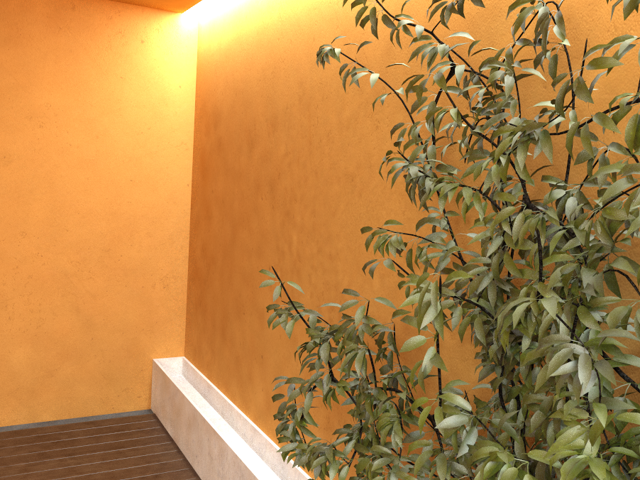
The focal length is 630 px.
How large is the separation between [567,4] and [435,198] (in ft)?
2.52

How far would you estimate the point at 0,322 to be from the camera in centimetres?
426

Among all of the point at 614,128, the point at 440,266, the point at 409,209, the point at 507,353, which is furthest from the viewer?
the point at 409,209

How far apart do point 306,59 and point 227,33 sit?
1.21 meters

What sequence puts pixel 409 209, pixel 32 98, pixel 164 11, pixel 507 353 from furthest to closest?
1. pixel 164 11
2. pixel 32 98
3. pixel 409 209
4. pixel 507 353

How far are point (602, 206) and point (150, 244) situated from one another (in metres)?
3.81

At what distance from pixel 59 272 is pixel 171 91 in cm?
154

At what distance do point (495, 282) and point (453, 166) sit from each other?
0.65 m

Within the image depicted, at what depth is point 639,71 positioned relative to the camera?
161 centimetres

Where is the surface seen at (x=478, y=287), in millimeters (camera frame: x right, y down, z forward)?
(427, 127, 1708)

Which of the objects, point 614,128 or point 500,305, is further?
point 500,305

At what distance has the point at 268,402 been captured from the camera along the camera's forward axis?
3548mm

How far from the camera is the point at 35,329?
4.38m

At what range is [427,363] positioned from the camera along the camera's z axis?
1493mm

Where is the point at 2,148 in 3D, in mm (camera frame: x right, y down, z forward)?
(-2113, -612, 4140)

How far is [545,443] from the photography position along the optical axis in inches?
62.7

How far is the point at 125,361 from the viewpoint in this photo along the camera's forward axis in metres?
4.72

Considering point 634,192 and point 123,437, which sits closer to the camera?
point 634,192

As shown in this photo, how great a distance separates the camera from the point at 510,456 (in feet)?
4.17

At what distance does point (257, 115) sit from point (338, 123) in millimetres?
946

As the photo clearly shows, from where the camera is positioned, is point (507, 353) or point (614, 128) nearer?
point (614, 128)

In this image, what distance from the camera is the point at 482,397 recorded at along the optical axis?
208cm

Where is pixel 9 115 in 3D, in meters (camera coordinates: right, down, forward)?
(-2.06, -0.83, 4.14)
